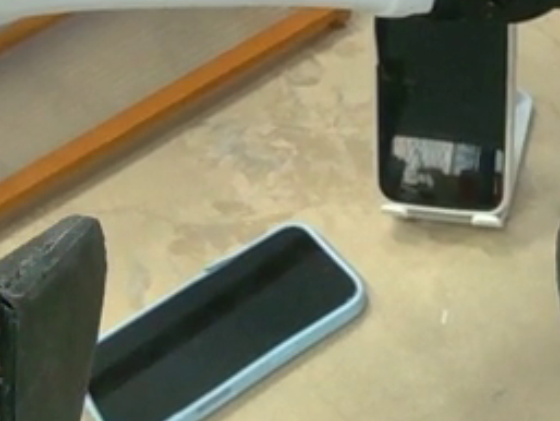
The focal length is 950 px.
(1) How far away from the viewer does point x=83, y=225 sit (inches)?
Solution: 5.5 inches
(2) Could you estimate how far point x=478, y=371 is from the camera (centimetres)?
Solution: 46.9 centimetres
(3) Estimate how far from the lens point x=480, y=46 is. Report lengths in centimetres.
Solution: 47.2 centimetres
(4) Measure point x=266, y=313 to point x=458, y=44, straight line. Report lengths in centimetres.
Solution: 17.3 centimetres
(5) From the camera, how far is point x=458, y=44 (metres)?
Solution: 0.476 metres
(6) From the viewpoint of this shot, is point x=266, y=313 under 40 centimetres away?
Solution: No
